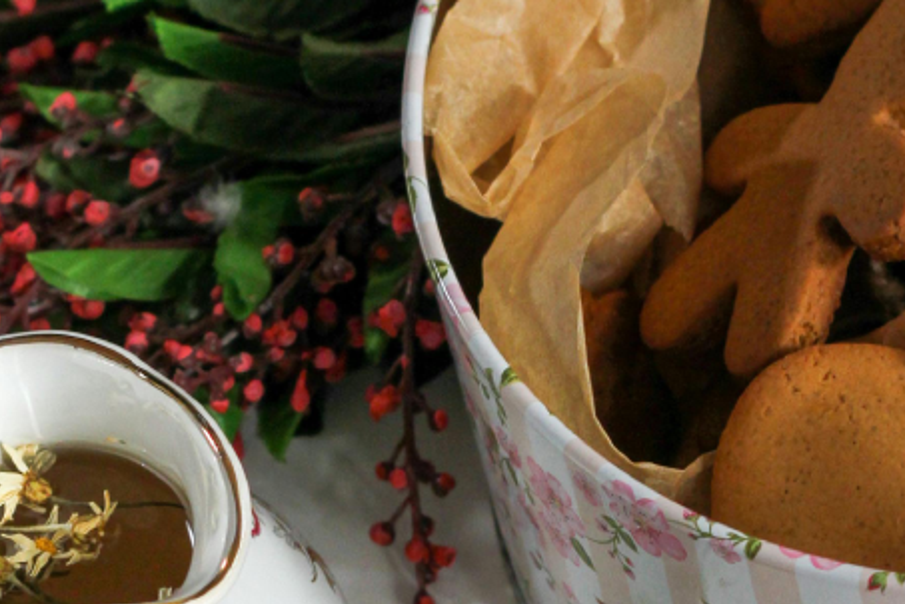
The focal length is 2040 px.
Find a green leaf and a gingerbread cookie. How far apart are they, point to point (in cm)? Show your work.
Green leaf: pixel (240, 115), depth ≈ 42.1 cm
Gingerbread cookie: pixel (860, 449), depth ≈ 32.7 cm
Difference in the image plane ≈ 12.6 cm
Depth difference = 42.1 - 32.7 = 9.4 cm
Distance = √(difference in the image plane² + depth difference²) = √(12.6² + 9.4²) = 15.7 cm
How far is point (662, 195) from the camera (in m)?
0.38
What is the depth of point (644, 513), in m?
0.31
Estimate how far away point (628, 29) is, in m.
0.38
